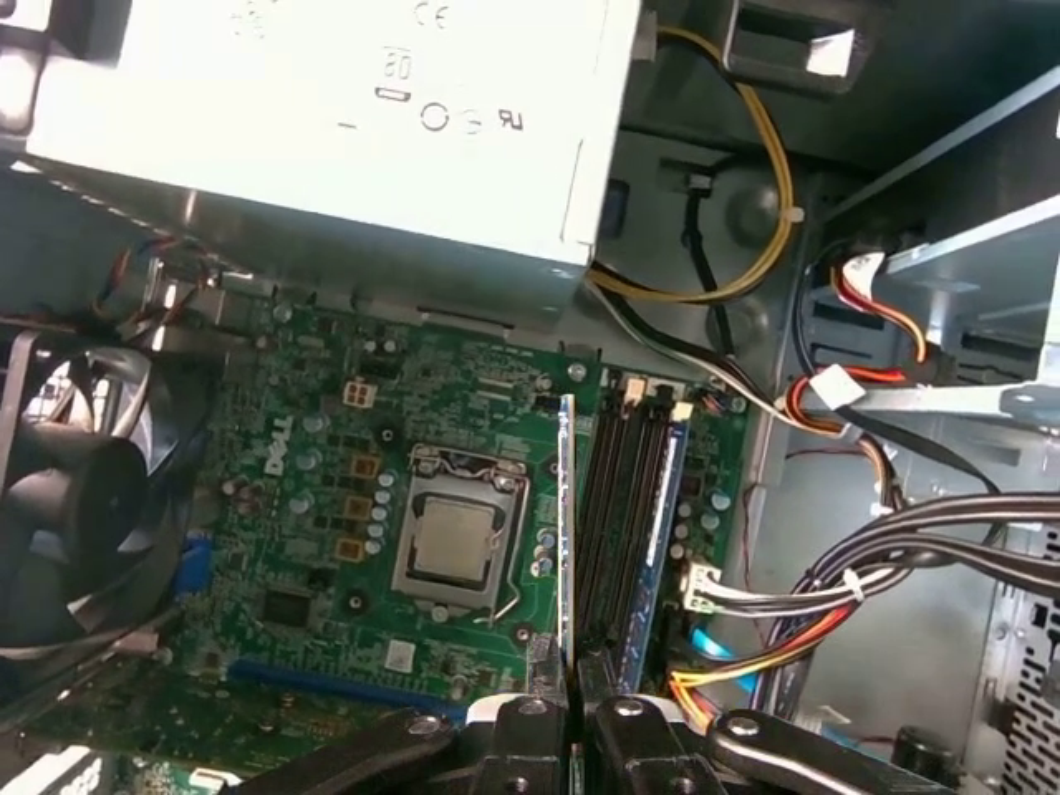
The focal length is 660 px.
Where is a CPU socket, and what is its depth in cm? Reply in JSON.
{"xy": [466, 509], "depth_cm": 28.5}
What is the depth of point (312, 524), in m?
0.290
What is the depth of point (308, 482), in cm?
29.1
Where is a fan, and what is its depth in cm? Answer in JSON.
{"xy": [101, 446], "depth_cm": 18.5}
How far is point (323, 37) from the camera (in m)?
0.148
